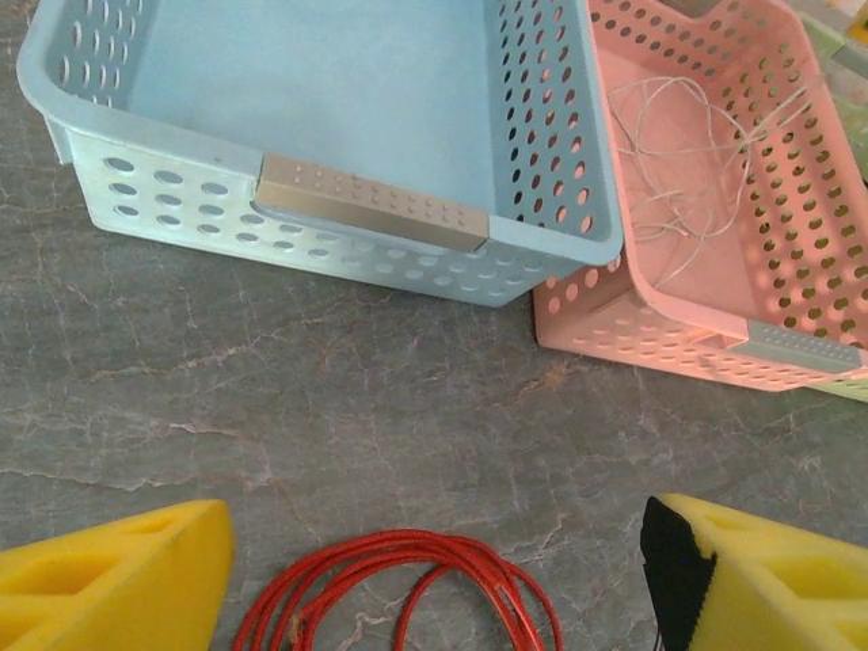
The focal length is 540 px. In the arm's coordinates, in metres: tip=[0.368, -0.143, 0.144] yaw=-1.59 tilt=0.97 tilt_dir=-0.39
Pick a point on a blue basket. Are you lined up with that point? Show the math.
Blue basket: at (411, 145)
Where the gripper would land if lowered straight down: (277, 548)
Gap right in the picture: about 0.049 m
Gap up in the picture: about 0.208 m
Picture right, in the arm's axes = (cos(yaw), sin(yaw)) = (cos(-1.59), sin(-1.59)) = (-0.019, -1.000)
Picture up, in the arm's axes = (-sin(yaw), cos(yaw)) = (1.000, -0.019)
Move = gap right * picture right + gap up * picture up = 0.049 * (-0.019, -1.000) + 0.208 * (1.000, -0.019) = (0.207, -0.053) m
New position = tip + move = (0.368, -0.143) + (0.207, -0.053) = (0.575, -0.196) m
Length of the move = sqrt(0.207^2 + (-0.053)^2) = 0.214 m
Lined up (within 0.02 m)? 0.214 >= 0.02, so no
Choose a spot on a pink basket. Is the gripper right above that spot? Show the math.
Pink basket: at (803, 247)
Where the gripper would land if lowered straight down: (277, 548)
Gap right in the picture: about 0.315 m
Gap up in the picture: about 0.188 m
Picture right, in the arm's axes = (cos(yaw), sin(yaw)) = (cos(-1.59), sin(-1.59)) = (-0.019, -1.000)
Picture up, in the arm's axes = (-sin(yaw), cos(yaw)) = (1.000, -0.019)
Move = gap right * picture right + gap up * picture up = 0.315 * (-0.019, -1.000) + 0.188 * (1.000, -0.019) = (0.182, -0.319) m
New position = tip + move = (0.368, -0.143) + (0.182, -0.319) = (0.550, -0.462) m
Length of the move = sqrt(0.182^2 + (-0.319)^2) = 0.367 m
Lined up (within 0.02 m)? 0.367 >= 0.02, so no
